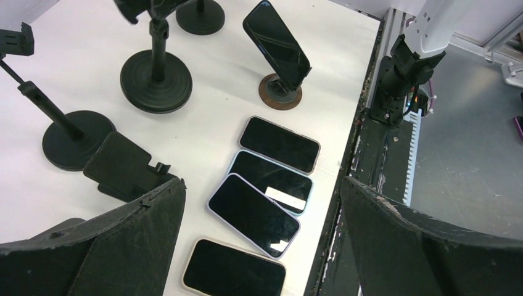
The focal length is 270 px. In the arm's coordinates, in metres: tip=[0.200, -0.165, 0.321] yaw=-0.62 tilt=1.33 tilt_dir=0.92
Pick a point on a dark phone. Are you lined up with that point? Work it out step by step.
Dark phone: at (269, 140)
Going straight down, the gripper lands at: (243, 243)
Gap right in the picture ≈ 0.045 m
Gap up in the picture ≈ 0.186 m
Picture right, in the arm's axes = (cos(yaw), sin(yaw)) = (cos(-0.62), sin(-0.62)) = (0.814, -0.581)
Picture up, in the arm's axes = (-sin(yaw), cos(yaw)) = (0.581, 0.814)
Move = gap right * picture right + gap up * picture up = 0.045 * (0.814, -0.581) + 0.186 * (0.581, 0.814) = (0.145, 0.125) m
New position = tip + move = (0.200, -0.165) + (0.145, 0.125) = (0.345, -0.040) m
Distance to move = sqrt(0.145^2 + 0.125^2) = 0.191 m
Lined up (within 0.02 m)? 0.191 >= 0.02, so no
